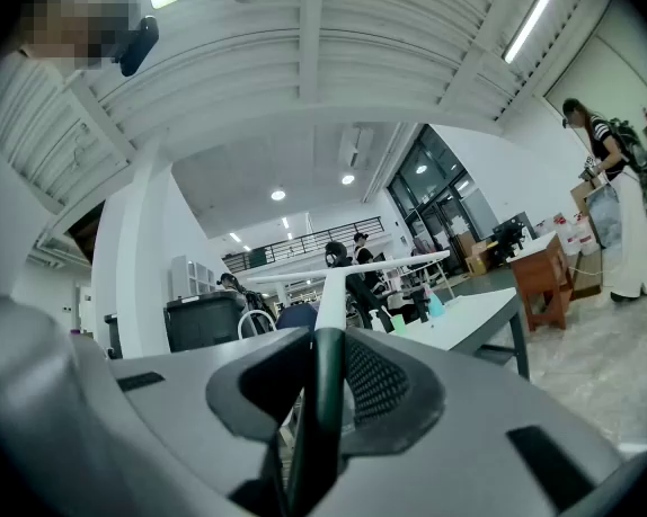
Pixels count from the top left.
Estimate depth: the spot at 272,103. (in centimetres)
114 cm.

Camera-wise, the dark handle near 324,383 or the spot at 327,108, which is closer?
The dark handle near 324,383.

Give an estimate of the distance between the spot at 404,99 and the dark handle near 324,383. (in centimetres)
241 cm.

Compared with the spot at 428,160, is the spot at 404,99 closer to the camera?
Yep.

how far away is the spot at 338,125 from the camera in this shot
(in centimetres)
363 cm.

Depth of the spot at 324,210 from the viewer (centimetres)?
672 cm.

